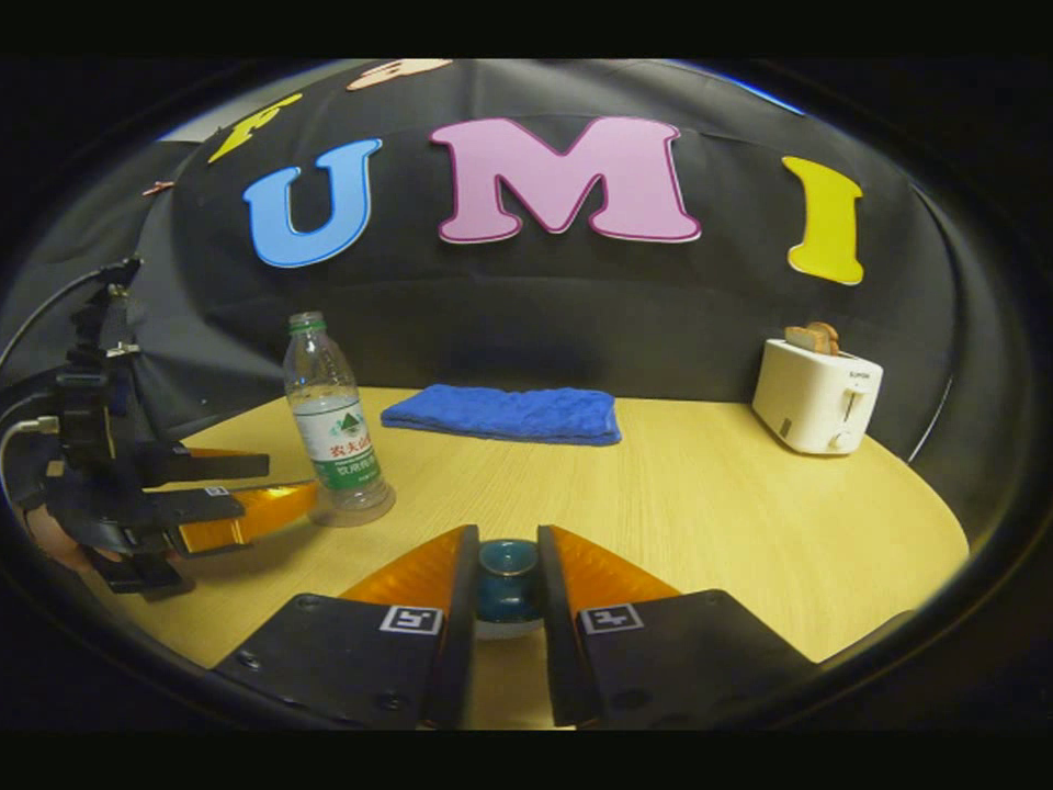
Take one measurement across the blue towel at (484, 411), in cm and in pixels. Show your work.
Real size ≈ 32.1 cm
Edges: (389, 407), (615, 418)
Size in the image = √((615 - 389)² + (418 - 407)²) = 226 px
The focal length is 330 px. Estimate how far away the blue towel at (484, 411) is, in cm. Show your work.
Depth = focal length × real size / size in the image = 330 × 32.1 / 226 = 46.9 cm
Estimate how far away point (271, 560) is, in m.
0.199
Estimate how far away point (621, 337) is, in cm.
46.7
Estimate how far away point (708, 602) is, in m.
0.062
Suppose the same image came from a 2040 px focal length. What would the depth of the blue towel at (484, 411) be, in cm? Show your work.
Depth = focal length × real size / size in the image = 2040 × 32.1 / 226 = 289.8 cm
